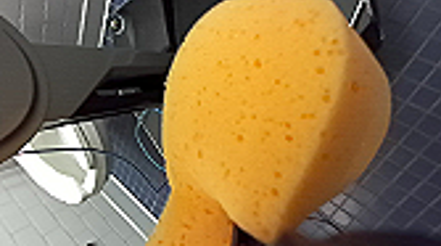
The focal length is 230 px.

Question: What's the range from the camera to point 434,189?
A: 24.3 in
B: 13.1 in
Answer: A: 24.3 in

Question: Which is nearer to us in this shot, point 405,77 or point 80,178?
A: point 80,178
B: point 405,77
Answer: B: point 405,77

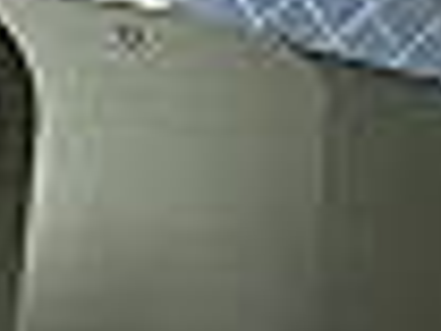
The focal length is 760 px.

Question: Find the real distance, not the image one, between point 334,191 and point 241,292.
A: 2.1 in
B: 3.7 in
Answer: B: 3.7 in

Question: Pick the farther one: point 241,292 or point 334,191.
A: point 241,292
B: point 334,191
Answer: B: point 334,191

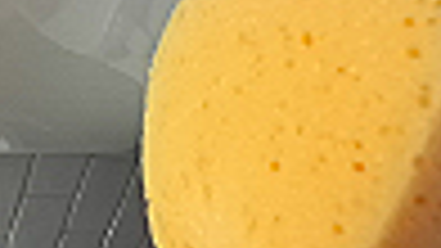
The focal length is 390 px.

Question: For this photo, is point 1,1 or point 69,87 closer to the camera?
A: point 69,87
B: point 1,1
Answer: B: point 1,1

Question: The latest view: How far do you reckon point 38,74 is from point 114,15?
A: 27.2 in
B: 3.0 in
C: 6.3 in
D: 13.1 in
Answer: B: 3.0 in

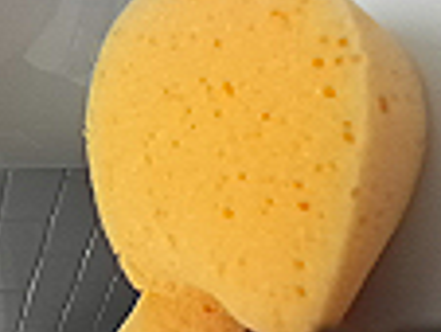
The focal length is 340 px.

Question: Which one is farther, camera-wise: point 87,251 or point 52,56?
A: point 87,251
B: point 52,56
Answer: A: point 87,251

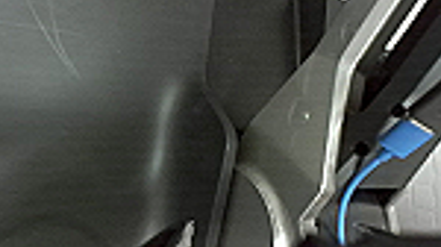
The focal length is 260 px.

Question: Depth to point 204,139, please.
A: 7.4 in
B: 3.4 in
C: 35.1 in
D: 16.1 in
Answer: A: 7.4 in

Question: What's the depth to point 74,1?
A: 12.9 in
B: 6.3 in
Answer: B: 6.3 in

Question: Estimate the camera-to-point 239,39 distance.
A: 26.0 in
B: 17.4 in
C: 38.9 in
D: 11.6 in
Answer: D: 11.6 in

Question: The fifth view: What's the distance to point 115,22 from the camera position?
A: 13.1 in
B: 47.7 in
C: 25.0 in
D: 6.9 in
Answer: D: 6.9 in

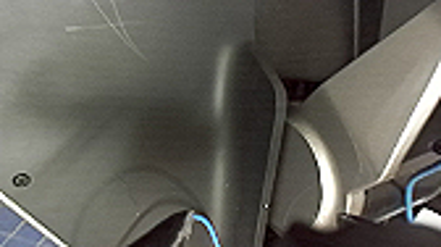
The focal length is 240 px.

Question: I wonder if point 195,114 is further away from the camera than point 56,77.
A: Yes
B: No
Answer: A: Yes

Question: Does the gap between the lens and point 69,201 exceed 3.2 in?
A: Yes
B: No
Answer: A: Yes

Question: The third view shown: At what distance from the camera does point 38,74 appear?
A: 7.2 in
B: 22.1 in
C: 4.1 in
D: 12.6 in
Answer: D: 12.6 in

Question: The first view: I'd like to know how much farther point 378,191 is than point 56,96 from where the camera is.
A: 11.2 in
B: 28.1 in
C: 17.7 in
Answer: C: 17.7 in

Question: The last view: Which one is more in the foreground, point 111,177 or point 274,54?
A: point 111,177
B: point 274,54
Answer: A: point 111,177

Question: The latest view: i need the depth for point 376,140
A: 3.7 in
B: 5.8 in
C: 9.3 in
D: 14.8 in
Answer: B: 5.8 in

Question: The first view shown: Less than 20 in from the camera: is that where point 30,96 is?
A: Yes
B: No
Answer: A: Yes

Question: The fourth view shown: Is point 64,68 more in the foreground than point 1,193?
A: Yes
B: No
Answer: A: Yes

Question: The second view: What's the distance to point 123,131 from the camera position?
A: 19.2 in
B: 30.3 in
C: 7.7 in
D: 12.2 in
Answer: D: 12.2 in

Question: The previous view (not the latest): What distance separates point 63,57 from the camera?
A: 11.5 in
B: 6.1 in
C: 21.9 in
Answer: B: 6.1 in

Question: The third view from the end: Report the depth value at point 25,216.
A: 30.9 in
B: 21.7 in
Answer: B: 21.7 in

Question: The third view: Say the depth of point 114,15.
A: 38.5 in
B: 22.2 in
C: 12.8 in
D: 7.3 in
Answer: C: 12.8 in

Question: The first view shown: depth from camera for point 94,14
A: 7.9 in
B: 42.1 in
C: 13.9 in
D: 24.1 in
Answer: B: 42.1 in

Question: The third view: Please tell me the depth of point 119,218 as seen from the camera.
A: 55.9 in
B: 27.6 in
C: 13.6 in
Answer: B: 27.6 in

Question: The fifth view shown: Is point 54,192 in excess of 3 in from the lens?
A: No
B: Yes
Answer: B: Yes

